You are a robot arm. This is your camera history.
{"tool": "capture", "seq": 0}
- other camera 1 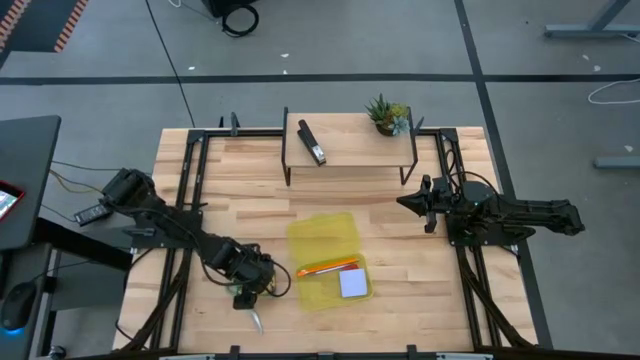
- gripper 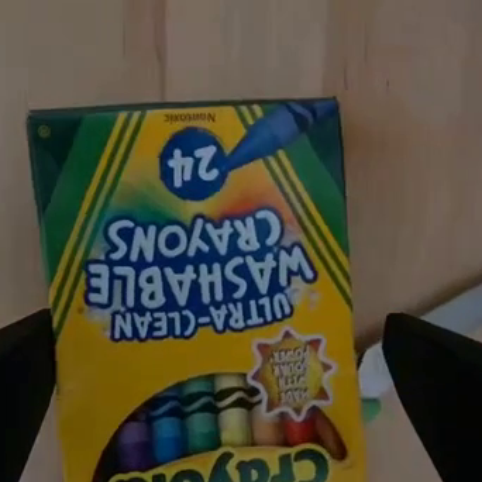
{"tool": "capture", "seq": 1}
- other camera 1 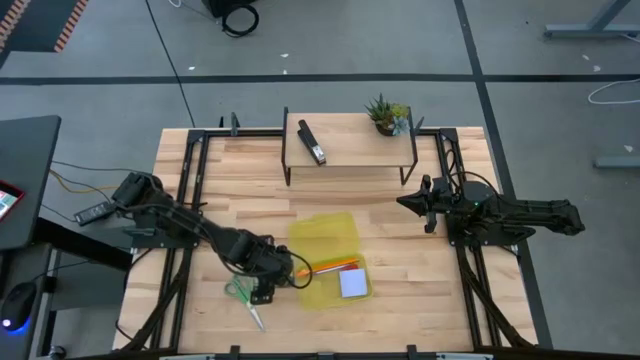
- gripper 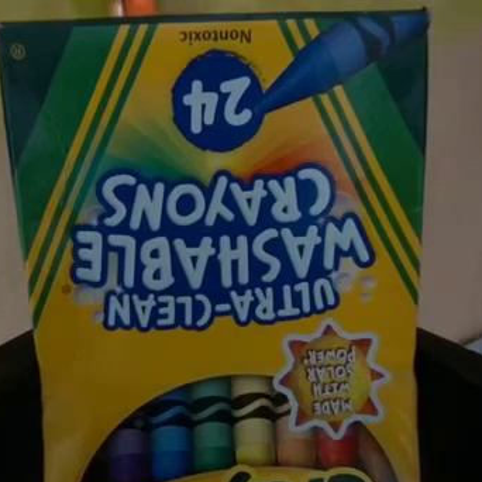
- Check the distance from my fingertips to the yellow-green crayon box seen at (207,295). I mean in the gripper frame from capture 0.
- 12 mm.
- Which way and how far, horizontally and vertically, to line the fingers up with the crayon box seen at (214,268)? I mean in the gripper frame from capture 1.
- Left by 5 mm; up by 24 mm.
